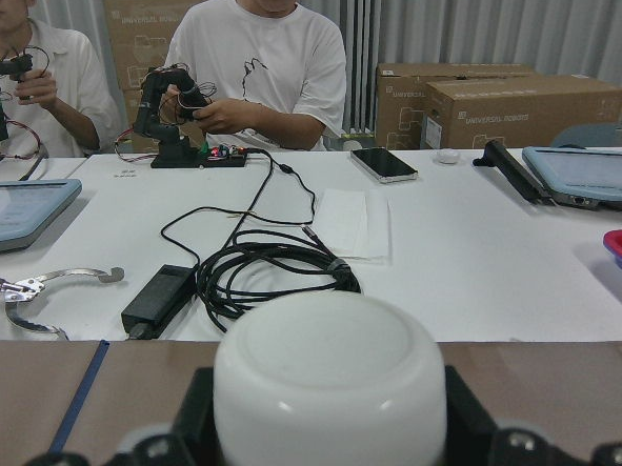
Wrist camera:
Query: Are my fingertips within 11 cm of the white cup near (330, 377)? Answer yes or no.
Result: yes
